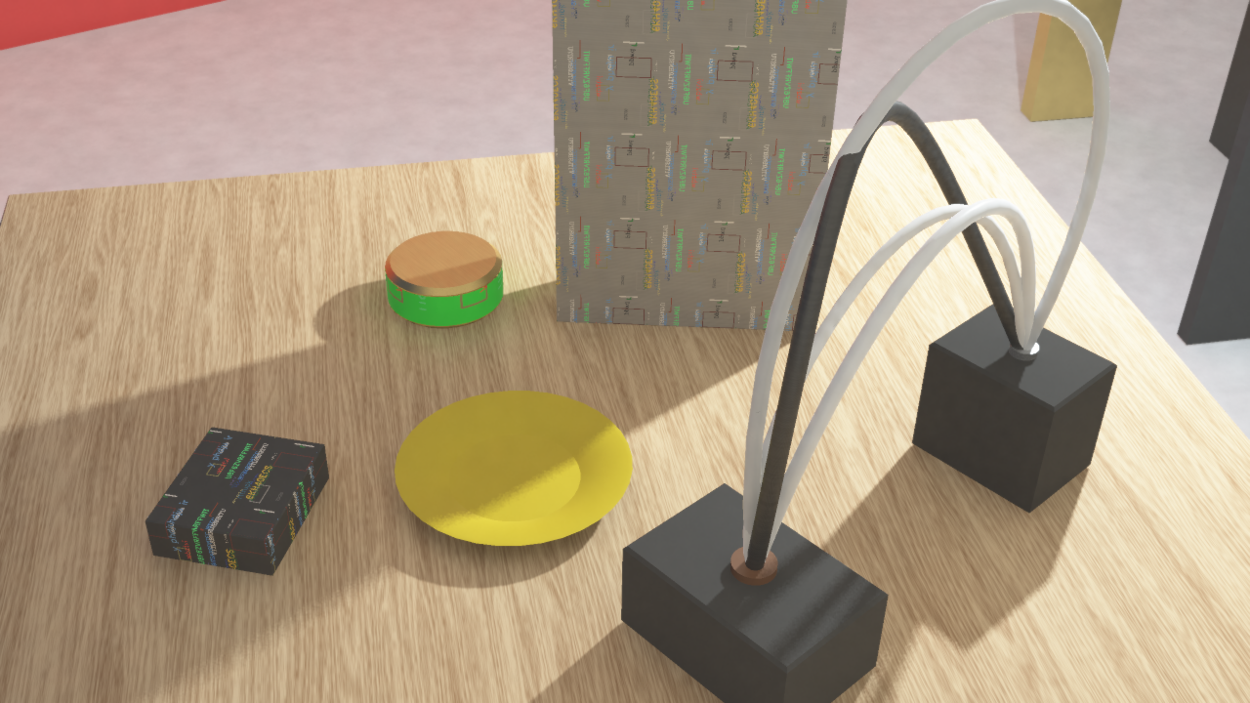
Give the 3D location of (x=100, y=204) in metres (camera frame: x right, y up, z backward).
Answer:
(-0.426, 0.119, -1.163)

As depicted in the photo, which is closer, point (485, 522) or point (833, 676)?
point (833, 676)

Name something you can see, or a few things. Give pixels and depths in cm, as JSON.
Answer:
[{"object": "plate", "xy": [513, 468], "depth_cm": 90.3}, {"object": "box", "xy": [238, 501], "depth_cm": 83.7}]

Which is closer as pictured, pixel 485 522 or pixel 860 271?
pixel 860 271

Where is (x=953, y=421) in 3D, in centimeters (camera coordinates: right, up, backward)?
(20.5, -4.4, -89.6)

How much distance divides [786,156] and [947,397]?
0.193 metres

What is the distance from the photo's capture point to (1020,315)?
85.2 centimetres

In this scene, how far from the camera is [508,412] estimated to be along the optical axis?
93.6 cm

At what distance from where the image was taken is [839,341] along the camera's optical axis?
1.026 metres

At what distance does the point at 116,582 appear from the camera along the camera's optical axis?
823mm

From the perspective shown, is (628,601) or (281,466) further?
(281,466)

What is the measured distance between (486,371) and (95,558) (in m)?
0.284

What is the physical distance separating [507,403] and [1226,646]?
0.455 m

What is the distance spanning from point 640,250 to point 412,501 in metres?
0.253

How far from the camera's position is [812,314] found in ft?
2.067

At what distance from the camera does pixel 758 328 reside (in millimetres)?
1034

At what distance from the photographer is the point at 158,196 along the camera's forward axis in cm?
117.5

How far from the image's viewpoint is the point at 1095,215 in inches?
104.96
